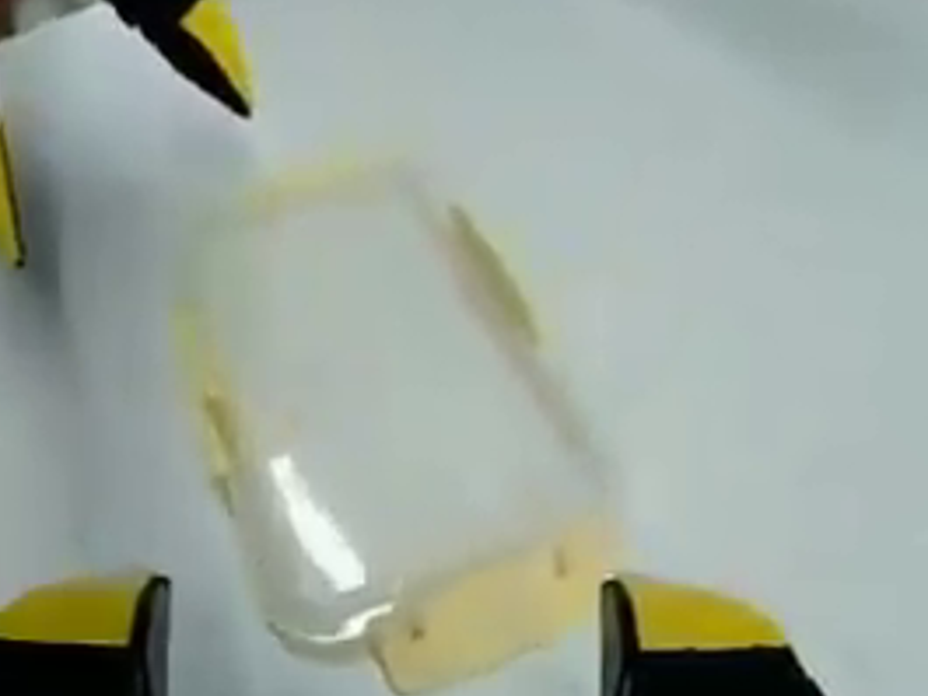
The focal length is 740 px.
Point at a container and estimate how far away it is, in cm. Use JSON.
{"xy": [372, 407], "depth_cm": 23.1}
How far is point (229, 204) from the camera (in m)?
0.31
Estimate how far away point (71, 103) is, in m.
0.38
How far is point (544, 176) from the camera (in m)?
0.30
